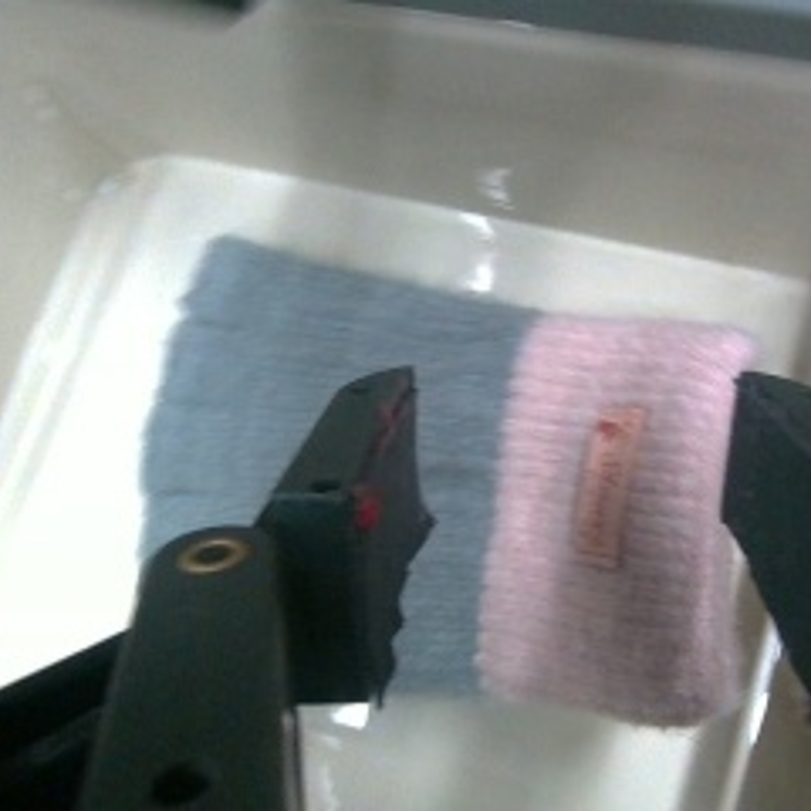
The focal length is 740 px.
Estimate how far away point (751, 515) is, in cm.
9.7
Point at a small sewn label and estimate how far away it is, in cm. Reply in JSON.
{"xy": [609, 468], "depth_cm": 14.8}
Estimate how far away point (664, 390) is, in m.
0.148
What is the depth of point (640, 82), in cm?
14.2
